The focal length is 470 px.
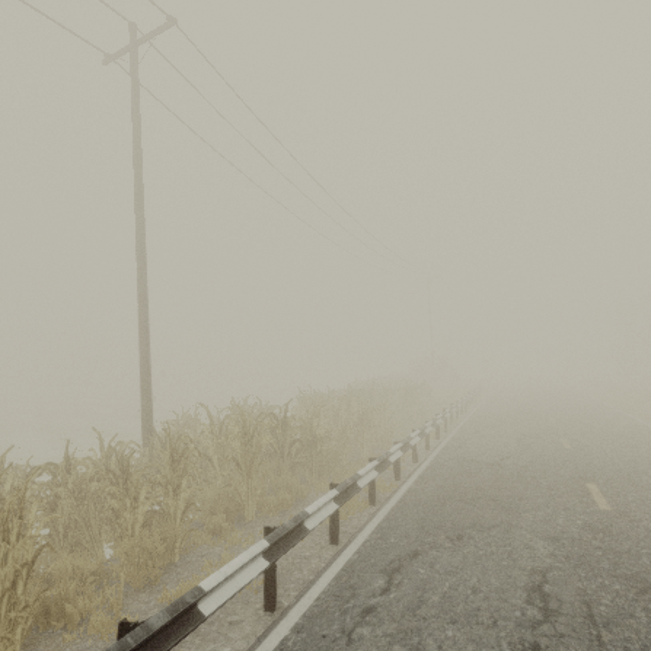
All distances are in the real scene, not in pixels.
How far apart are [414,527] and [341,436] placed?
5419 millimetres

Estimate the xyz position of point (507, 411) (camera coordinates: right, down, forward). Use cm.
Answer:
(931, 448, 2314)

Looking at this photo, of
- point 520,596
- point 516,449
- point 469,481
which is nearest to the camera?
point 520,596

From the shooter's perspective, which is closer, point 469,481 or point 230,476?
point 230,476

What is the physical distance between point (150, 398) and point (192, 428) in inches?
52.2

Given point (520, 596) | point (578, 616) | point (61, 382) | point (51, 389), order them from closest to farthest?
1. point (578, 616)
2. point (520, 596)
3. point (51, 389)
4. point (61, 382)

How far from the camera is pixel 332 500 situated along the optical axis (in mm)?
6525

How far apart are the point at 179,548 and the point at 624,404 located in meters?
29.8

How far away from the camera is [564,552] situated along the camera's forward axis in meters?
5.85

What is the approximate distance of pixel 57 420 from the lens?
30.5 m

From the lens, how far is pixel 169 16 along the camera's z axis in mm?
12902

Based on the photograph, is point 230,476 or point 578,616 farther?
point 230,476

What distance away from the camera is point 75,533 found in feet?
22.5

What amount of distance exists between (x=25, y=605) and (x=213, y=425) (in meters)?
4.43

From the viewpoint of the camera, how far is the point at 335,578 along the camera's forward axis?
18.4 ft

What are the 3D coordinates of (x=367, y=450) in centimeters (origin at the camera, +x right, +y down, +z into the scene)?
(126, 370, 1341)

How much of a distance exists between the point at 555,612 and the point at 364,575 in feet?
7.07

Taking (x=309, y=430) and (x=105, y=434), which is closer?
(x=309, y=430)
